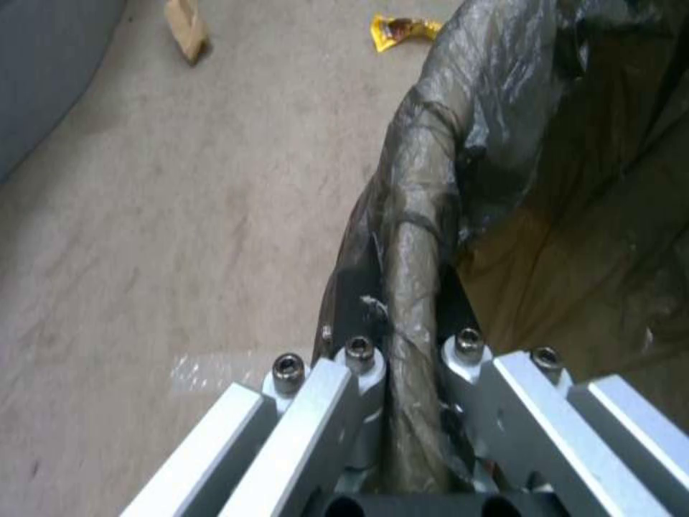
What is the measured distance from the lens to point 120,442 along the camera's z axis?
44.0 centimetres

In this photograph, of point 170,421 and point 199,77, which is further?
point 199,77

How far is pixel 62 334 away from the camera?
0.51m

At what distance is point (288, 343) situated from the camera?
504 mm

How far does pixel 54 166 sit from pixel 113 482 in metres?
0.51

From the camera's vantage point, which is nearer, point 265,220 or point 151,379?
point 151,379

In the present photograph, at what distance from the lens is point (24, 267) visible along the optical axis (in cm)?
56.0

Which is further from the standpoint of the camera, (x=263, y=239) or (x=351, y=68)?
(x=351, y=68)

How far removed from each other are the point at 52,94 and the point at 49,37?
81mm

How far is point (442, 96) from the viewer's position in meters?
0.12

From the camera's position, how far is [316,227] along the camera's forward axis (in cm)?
60.7

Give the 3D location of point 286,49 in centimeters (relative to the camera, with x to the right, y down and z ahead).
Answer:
(-14.2, -40.0, 88.0)

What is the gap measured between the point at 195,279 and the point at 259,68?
0.47 metres

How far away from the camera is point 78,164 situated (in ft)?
2.22

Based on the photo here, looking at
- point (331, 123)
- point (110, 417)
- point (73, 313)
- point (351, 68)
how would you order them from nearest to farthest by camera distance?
1. point (110, 417)
2. point (73, 313)
3. point (331, 123)
4. point (351, 68)

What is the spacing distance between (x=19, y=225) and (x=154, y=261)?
10.15 inches

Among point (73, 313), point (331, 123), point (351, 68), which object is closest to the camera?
point (73, 313)

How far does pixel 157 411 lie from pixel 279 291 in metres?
0.20

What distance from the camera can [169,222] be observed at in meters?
0.61

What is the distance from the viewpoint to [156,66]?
843 millimetres

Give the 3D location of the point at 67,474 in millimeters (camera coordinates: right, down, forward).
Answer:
(-333, 193, 419)

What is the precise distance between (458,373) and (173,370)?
1.582 ft

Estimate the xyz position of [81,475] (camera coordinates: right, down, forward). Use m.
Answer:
(-0.317, 0.195, 0.420)
